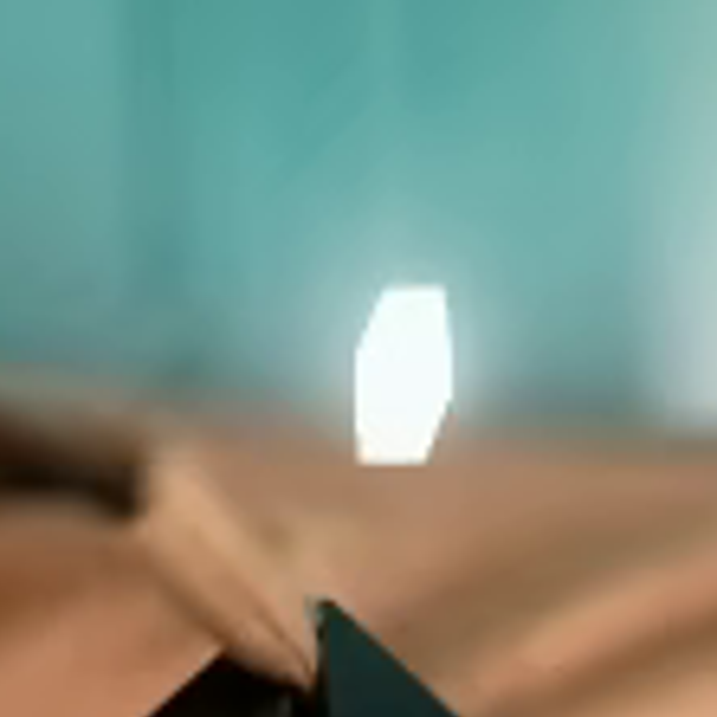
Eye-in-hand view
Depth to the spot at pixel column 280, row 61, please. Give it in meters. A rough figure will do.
0.26m
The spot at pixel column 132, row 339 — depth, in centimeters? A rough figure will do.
26cm
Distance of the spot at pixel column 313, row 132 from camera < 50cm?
yes
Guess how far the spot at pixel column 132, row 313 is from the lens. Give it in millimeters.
259mm
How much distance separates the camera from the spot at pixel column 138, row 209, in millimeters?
260mm
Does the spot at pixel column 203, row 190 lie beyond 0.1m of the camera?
yes
